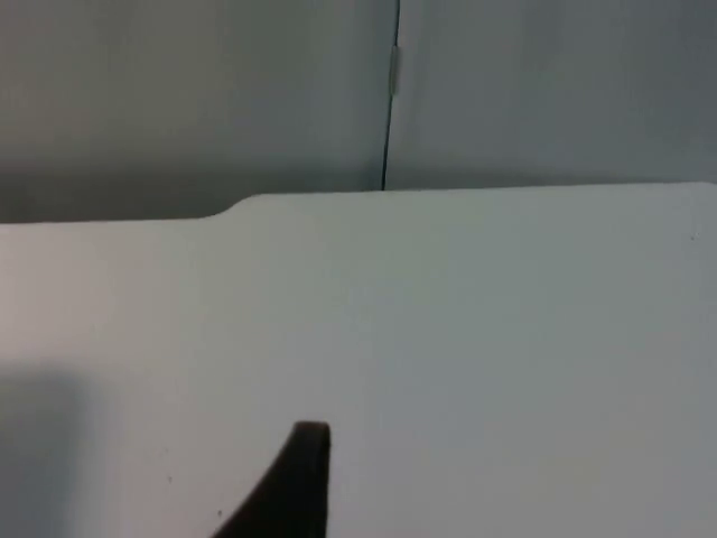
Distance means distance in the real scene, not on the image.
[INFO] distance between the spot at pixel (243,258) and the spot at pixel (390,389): 18.1 cm
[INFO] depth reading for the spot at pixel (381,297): 57.9 cm
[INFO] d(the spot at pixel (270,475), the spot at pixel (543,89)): 59.0 cm
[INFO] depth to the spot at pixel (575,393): 52.7 cm
